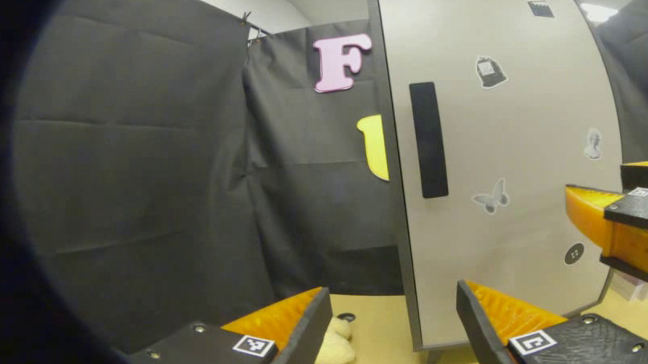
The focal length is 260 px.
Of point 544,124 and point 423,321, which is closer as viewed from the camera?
point 544,124

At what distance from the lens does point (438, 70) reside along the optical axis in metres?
0.278

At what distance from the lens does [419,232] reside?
0.316 metres

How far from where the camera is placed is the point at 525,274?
0.285 meters

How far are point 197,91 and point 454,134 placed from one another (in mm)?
1006

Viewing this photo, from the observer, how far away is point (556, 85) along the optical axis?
8.88 inches

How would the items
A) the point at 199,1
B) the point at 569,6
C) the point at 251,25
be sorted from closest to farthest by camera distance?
the point at 569,6
the point at 199,1
the point at 251,25

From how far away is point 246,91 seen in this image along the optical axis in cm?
113.2

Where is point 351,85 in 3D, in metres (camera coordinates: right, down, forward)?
(0.107, -0.486, 1.062)

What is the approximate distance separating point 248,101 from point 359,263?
0.945m

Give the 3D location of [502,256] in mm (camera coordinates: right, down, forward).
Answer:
(246, 132, 292)

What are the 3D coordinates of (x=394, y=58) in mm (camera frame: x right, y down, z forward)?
(87, -185, 293)

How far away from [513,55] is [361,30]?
106.0cm

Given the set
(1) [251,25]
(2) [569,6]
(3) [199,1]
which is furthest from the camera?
(1) [251,25]

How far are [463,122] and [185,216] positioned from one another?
911 millimetres

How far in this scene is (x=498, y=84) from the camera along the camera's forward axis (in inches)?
10.05

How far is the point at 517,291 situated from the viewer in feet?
0.957

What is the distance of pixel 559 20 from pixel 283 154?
3.347ft

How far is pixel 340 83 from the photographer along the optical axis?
3.524ft

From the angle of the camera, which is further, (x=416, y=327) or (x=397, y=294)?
(x=397, y=294)

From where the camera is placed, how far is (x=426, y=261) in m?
0.321

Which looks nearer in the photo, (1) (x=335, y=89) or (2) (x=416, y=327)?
(2) (x=416, y=327)

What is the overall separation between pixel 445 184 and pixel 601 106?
318mm
